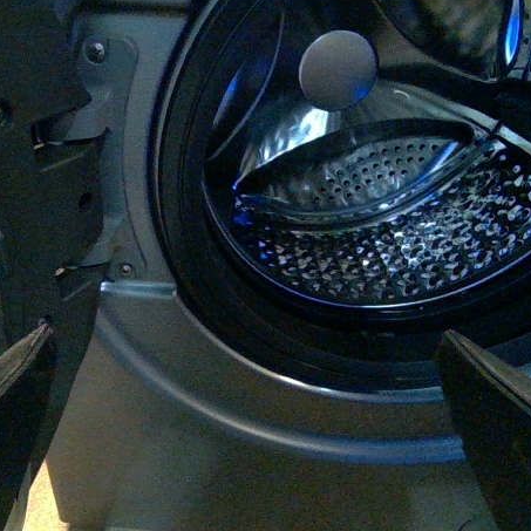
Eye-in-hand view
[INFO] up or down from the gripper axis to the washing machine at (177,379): down
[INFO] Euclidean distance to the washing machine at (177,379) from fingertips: 0.304 metres
